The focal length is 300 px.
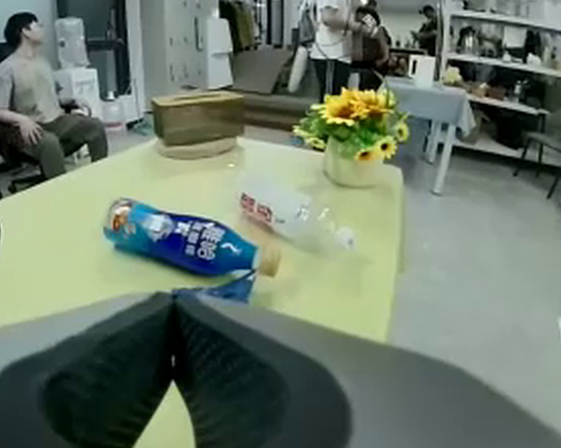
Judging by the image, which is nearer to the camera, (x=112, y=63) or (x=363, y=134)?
(x=363, y=134)

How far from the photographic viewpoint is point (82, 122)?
1.542 meters

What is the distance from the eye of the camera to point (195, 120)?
0.640 m

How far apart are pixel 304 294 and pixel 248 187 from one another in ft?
0.559

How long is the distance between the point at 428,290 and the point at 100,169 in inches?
60.14

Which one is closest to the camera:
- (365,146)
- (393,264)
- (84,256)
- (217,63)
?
(84,256)

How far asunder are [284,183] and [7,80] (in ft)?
5.850

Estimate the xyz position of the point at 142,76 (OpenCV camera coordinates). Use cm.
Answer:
(-162.9, -179.7, 317.2)

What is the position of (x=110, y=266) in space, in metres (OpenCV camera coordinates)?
(-0.200, 0.061, 0.339)

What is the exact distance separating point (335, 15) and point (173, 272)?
7.555 ft

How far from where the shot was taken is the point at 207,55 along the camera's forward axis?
141.77 inches

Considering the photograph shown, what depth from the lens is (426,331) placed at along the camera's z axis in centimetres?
133.1

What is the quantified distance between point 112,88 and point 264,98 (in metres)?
2.057

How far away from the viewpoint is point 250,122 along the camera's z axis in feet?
12.442

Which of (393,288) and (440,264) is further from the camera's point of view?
(440,264)

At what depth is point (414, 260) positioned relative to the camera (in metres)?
1.728

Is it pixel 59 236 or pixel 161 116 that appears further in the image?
pixel 161 116

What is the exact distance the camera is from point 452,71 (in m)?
2.082

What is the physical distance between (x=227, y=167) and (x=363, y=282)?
0.374 metres

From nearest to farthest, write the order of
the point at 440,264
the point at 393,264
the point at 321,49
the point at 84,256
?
the point at 84,256 → the point at 393,264 → the point at 440,264 → the point at 321,49

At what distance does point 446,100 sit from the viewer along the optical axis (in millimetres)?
2029

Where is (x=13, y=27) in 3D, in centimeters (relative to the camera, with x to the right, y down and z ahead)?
(-155.0, -113.5, 109.0)

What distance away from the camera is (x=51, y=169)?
1.438 metres
